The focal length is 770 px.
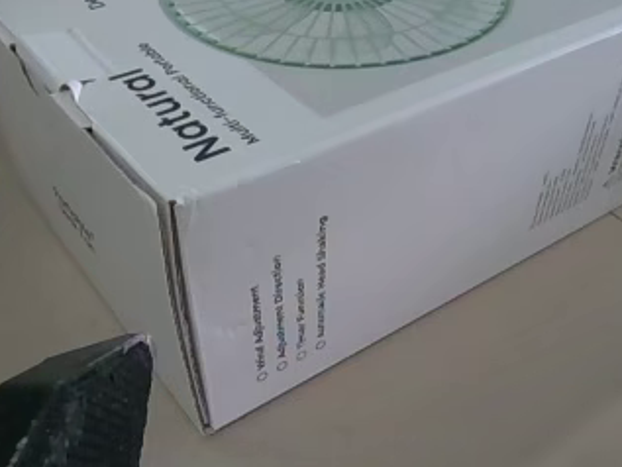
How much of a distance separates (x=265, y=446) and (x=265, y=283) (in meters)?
0.050

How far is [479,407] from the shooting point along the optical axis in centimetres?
22.1

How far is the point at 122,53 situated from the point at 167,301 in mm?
72

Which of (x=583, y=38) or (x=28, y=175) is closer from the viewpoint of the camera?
(x=583, y=38)

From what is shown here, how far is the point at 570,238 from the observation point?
0.274 m

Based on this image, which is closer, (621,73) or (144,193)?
(144,193)

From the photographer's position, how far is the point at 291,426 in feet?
0.716

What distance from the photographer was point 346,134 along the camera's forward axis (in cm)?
18.5

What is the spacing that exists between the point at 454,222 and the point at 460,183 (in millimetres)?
14

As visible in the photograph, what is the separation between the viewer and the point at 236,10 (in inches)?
9.23

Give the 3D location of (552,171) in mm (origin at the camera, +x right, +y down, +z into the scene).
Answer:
(78, -20, 246)

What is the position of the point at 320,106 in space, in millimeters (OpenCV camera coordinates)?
(3, -31, 194)

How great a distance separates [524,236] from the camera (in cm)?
25.7

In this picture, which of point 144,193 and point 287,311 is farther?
point 287,311

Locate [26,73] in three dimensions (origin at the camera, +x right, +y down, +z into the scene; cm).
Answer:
(-7.7, -4.3, 21.7)

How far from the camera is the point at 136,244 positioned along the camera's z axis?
192 mm

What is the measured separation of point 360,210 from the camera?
0.659 feet

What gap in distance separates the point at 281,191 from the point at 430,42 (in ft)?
0.234

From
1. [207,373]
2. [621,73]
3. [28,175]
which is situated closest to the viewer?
[207,373]

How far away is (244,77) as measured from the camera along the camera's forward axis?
0.673ft

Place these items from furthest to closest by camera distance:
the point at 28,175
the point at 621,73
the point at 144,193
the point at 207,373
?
the point at 28,175, the point at 621,73, the point at 207,373, the point at 144,193

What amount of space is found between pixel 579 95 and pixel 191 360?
0.455 feet

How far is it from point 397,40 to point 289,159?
64mm
